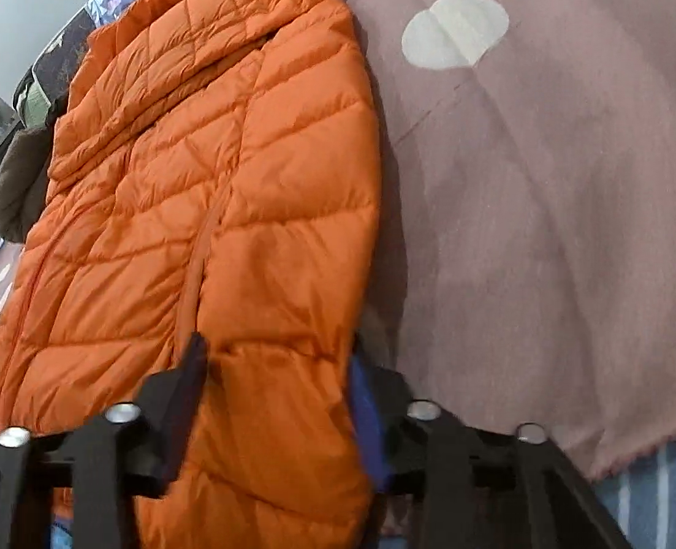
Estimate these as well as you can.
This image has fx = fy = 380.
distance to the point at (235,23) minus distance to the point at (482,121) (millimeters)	132
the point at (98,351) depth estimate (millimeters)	169
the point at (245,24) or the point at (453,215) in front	point at (453,215)
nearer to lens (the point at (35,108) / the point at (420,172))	point at (420,172)
